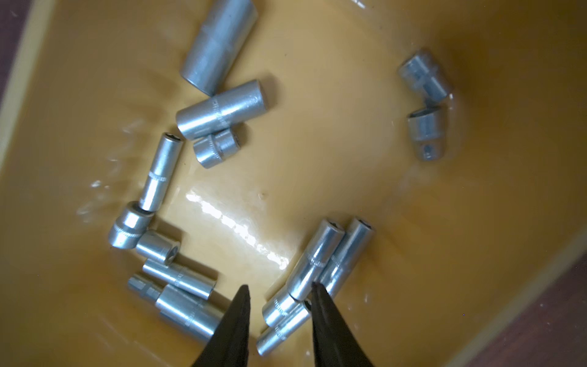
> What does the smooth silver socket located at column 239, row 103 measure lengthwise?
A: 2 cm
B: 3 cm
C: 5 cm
C
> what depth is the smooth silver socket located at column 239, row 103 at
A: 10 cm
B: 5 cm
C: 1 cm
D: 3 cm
A
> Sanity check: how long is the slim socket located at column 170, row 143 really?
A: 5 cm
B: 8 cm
A
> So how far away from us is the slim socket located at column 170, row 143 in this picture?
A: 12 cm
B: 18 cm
A
